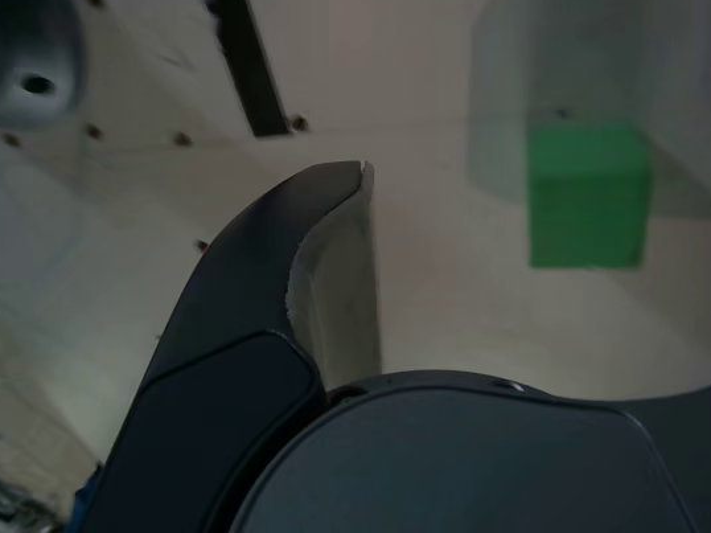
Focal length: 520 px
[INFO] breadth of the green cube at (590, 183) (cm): 4.8
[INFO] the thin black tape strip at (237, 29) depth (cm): 21.5
